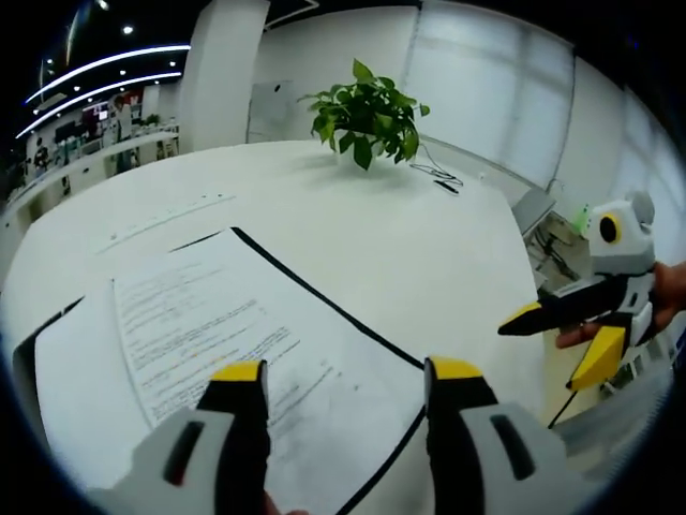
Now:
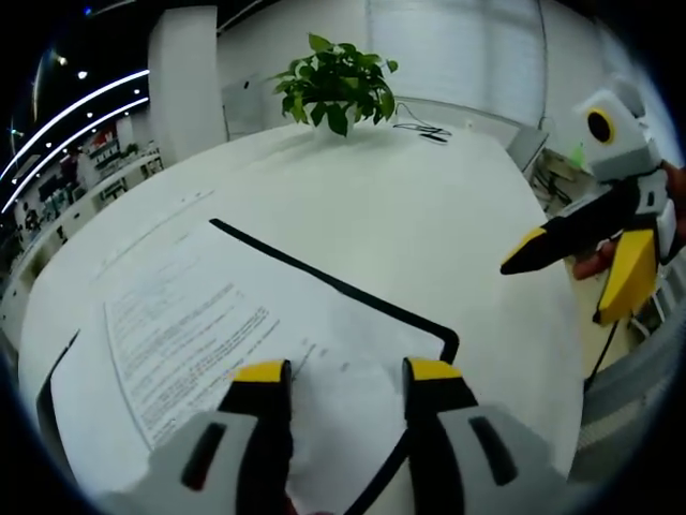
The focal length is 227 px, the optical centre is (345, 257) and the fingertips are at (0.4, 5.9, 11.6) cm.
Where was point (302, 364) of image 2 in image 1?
[319, 381]
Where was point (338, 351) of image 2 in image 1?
[349, 374]
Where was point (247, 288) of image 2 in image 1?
[267, 304]
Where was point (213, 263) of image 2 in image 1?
[235, 273]
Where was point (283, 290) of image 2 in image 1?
[303, 314]
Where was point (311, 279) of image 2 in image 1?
[328, 310]
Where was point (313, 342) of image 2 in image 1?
[330, 365]
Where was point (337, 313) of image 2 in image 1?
[350, 345]
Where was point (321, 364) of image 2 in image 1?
[336, 383]
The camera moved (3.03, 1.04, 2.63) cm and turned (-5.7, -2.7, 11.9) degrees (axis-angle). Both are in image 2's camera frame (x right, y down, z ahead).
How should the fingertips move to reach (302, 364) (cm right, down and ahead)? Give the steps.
In image 1: (319, 381)
Lens distortion: too large to triangulate
Depth by eye ≈ 12.2 cm
Right of the camera ≈ -2.5 cm
Down from the camera ≈ 6.3 cm
From the fingertips = (right, down, depth) - fingertips = (-2.5, 6.3, 12.2) - (0.4, 5.9, 11.6) = (-2.9, 0.4, 0.6) cm
Between the fingers? maybe
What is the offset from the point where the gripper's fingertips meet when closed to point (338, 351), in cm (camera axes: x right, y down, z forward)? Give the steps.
In image 1: (349, 374)
Lens distortion: too large to triangulate
Depth by eye ≈ 12.9 cm
Right of the camera ≈ -0.5 cm
Down from the camera ≈ 5.7 cm
From the fingertips = (right, down, depth) - fingertips = (-0.5, 5.7, 12.9) - (0.4, 5.9, 11.6) = (-0.9, -0.2, 1.3) cm
Between the fingers? maybe
